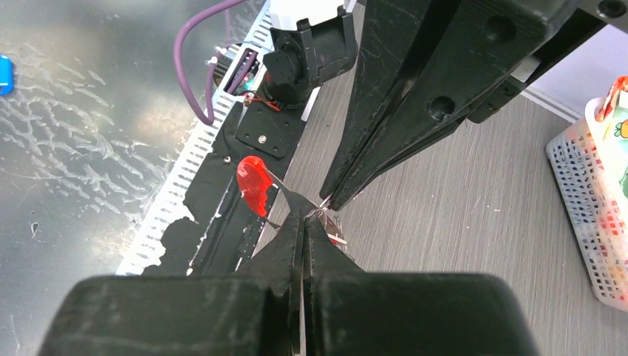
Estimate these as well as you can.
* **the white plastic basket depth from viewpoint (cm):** 48.5
